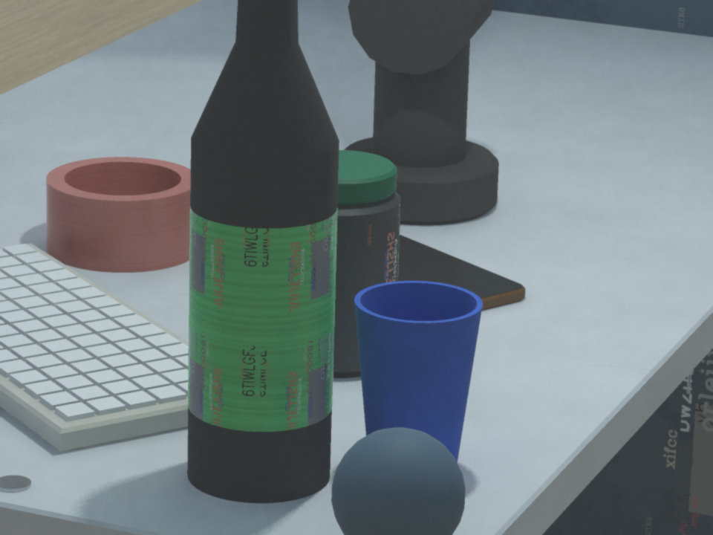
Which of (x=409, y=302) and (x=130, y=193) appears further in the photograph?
(x=130, y=193)

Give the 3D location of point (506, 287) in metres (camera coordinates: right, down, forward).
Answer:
(0.094, 0.012, 1.855)

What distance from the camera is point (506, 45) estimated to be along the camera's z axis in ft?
8.128

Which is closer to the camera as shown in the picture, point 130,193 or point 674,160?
point 130,193

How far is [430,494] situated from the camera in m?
1.438

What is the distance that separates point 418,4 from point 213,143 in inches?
19.43

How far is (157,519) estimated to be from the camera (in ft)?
4.965

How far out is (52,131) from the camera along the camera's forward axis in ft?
7.193

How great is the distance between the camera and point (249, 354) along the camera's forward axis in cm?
151.1

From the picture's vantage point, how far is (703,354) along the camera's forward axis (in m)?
1.847

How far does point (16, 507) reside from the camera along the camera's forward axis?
60.08 inches

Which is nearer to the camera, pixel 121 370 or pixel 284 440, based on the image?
pixel 284 440

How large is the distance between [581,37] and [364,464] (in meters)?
1.123

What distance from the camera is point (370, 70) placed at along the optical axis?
7.834 feet

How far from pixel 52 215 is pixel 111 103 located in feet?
1.249

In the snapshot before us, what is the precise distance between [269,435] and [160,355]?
185 millimetres

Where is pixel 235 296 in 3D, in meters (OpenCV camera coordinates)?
(-0.061, 0.015, 1.503)
